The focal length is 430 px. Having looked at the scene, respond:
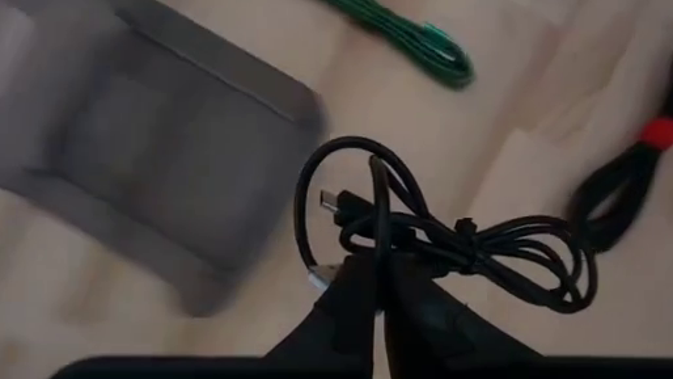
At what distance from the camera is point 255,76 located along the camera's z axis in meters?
0.317

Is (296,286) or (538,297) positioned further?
(296,286)

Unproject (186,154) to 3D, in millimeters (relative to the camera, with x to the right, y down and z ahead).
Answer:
(-111, -26, 317)

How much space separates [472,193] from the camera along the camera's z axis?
0.311 meters

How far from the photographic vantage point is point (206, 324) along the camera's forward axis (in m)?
0.312

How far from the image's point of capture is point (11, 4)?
1.062 feet

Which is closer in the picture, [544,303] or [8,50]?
[544,303]

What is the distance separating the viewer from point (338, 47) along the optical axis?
317mm

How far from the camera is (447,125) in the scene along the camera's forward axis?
1.027 feet

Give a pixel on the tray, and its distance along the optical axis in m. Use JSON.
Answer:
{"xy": [105, 148], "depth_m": 0.318}

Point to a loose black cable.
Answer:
(457,239)

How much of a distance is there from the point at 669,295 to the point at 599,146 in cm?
12.3

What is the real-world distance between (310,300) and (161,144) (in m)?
0.160

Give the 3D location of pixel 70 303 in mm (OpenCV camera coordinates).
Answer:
(-200, 85, 315)

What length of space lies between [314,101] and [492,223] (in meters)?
0.159

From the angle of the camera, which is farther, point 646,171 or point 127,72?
point 127,72

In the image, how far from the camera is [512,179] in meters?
0.311

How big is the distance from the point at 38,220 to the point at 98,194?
0.050 meters

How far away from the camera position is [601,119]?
31.0 cm
